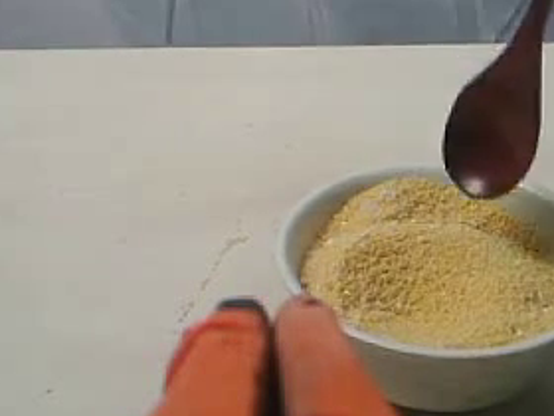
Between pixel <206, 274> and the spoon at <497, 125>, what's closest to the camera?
the spoon at <497, 125>
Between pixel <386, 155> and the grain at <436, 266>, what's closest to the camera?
the grain at <436, 266>
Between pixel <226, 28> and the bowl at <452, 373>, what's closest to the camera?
the bowl at <452, 373>
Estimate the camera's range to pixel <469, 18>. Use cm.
90.8 cm
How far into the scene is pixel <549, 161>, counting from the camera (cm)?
57.2 cm
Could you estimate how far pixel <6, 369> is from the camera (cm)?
44.4 cm
